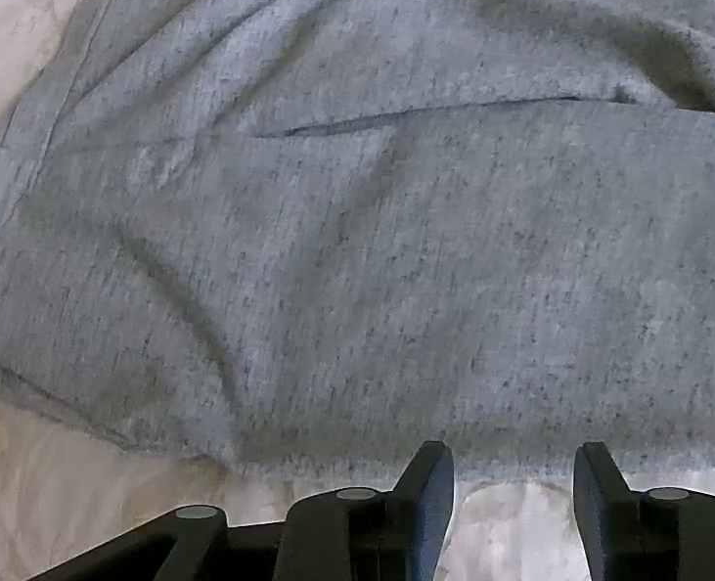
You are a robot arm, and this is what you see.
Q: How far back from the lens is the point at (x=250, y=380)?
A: Looks like 33.7 centimeters.
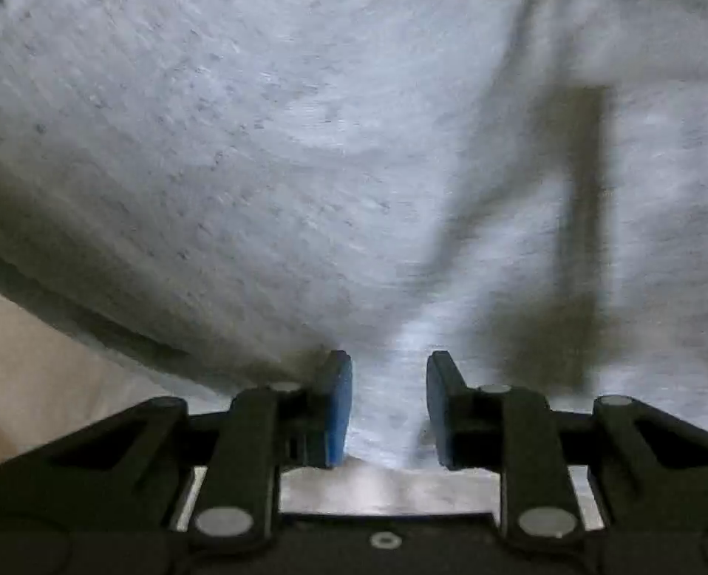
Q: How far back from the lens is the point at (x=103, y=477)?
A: Looks like 6.7 centimeters.
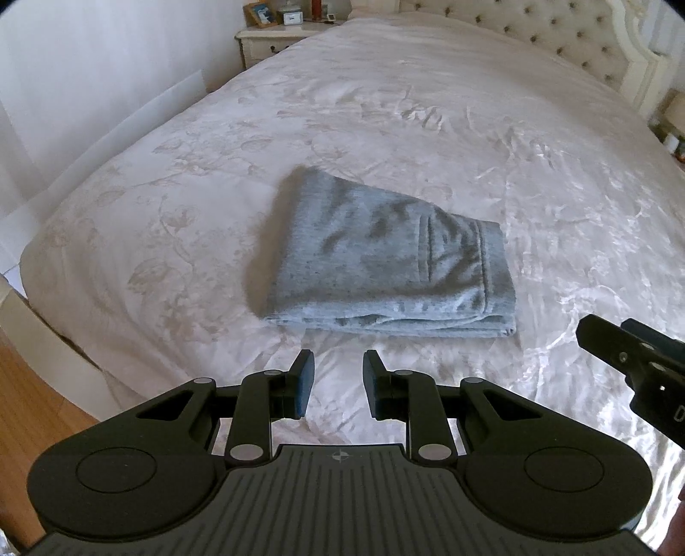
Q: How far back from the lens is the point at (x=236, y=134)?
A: Looks like 45.9 centimeters.
